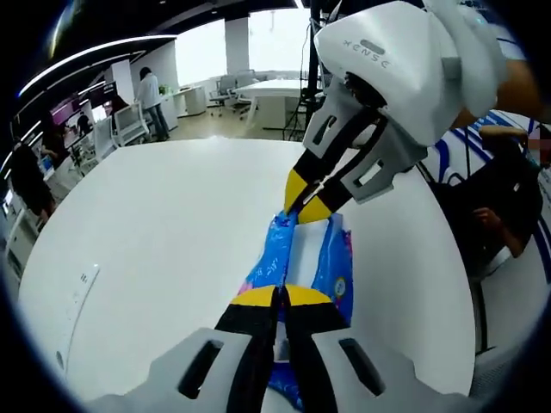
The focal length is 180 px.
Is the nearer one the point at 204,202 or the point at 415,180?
the point at 204,202

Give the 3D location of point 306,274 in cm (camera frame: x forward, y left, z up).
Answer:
(18.9, -2.8, -7.6)

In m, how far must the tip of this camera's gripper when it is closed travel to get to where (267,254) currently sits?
0.034

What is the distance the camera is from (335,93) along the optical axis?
10.6cm

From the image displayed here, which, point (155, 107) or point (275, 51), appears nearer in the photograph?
point (155, 107)

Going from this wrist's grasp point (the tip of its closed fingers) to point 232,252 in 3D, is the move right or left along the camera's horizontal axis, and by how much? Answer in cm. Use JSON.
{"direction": "left", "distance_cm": 5.7}

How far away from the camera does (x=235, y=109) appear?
3.606m

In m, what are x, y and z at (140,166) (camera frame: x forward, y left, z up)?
(0.397, 0.403, 0.111)

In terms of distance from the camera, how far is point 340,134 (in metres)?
0.119

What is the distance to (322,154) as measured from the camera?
0.440ft

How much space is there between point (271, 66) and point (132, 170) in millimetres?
4448

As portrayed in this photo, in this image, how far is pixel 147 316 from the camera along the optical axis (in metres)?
0.138

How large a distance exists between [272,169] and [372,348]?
0.327 meters

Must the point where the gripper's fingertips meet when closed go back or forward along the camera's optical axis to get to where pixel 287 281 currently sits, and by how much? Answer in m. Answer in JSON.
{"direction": "forward", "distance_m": 0.060}

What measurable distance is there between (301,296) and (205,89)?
5053 millimetres

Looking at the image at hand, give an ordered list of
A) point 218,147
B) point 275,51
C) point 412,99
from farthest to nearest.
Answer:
point 275,51 > point 218,147 > point 412,99

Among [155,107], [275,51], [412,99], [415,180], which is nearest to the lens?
[412,99]

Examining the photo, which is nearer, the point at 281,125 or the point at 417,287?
the point at 417,287

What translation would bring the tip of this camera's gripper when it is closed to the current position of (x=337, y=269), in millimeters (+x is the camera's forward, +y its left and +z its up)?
(9, -46, 0)

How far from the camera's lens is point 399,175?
335 millimetres

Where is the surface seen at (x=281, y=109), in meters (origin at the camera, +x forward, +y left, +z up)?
(2.396, 0.008, 1.392)

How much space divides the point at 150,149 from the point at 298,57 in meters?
4.363

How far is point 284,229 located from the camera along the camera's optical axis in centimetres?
16.6

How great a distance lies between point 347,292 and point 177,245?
0.704 ft

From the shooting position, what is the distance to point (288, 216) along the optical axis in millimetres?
173

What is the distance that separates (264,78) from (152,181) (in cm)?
440.2

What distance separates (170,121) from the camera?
9.808 feet
